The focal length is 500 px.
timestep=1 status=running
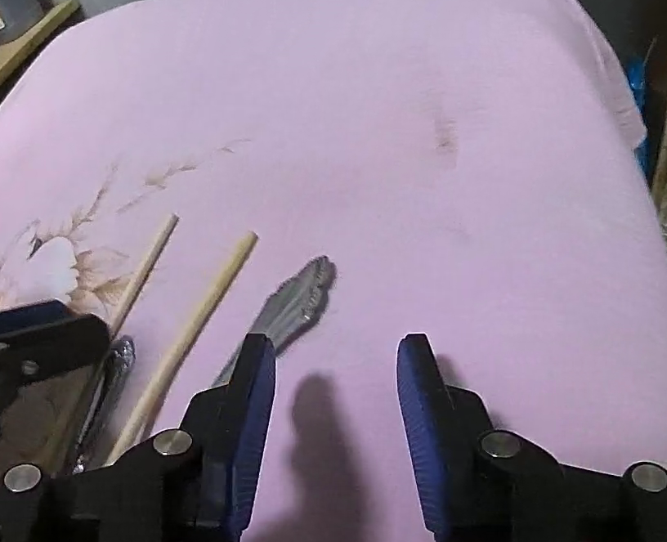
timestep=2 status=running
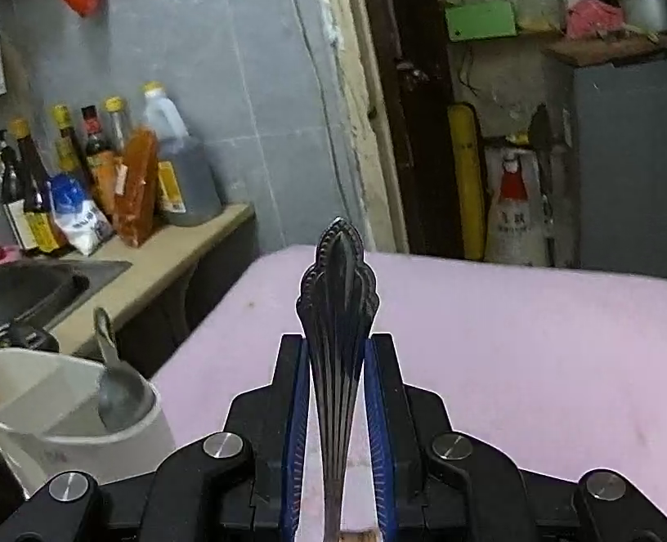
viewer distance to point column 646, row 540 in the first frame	56mm
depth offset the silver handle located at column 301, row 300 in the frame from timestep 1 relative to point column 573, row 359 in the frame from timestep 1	41mm
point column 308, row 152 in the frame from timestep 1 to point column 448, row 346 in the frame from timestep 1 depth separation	71mm
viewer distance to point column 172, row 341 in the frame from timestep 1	175mm
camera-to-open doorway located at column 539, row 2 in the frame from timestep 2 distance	1602mm
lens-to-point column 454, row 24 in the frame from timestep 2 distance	1632mm
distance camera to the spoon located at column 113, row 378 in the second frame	233mm
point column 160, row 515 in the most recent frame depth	64mm
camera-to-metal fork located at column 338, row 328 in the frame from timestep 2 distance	116mm
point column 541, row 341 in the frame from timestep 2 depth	400mm
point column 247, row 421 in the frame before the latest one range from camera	93mm
